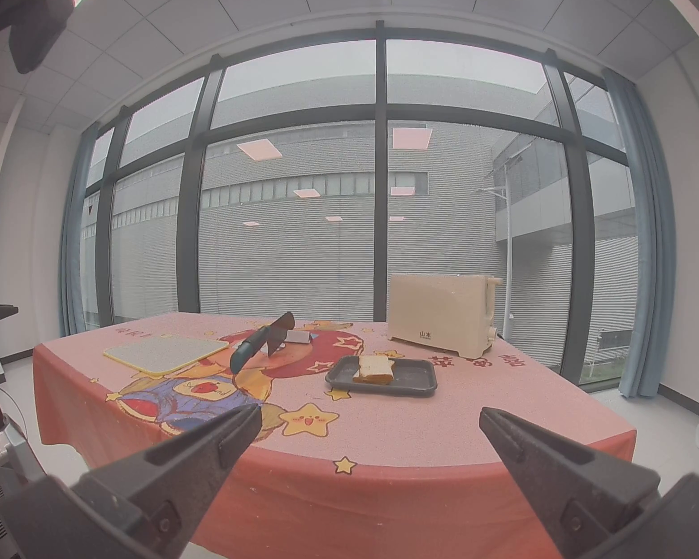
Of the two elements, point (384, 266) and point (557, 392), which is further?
point (384, 266)

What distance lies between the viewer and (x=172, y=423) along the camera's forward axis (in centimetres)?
20.4

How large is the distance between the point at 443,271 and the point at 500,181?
0.745 metres

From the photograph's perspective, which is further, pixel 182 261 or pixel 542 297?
pixel 182 261

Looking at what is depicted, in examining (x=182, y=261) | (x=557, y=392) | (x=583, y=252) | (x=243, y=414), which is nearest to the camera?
(x=243, y=414)

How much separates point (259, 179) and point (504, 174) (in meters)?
1.733

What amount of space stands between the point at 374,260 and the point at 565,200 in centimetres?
149.4

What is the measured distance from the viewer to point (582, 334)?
1.147 m

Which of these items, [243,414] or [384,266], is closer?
[243,414]

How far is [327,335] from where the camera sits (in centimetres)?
59.9

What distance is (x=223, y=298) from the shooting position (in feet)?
5.648

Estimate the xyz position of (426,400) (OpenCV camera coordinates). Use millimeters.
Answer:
(99, 159, 274)

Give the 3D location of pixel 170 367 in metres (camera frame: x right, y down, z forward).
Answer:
(-0.322, 0.150, 0.345)

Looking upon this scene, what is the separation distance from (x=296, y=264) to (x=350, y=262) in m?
0.377

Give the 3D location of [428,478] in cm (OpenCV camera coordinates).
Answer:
(6.4, 17.0, 15.1)

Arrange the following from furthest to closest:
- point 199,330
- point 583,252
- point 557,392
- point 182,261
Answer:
point 182,261, point 583,252, point 199,330, point 557,392

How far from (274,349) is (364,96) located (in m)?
1.814

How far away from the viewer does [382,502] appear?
148 millimetres

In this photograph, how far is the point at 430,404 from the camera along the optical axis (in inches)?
10.40

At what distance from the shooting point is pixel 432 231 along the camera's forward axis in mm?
1409

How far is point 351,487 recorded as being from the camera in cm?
15.5

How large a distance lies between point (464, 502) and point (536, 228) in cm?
174.5

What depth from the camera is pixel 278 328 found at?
0.477 m
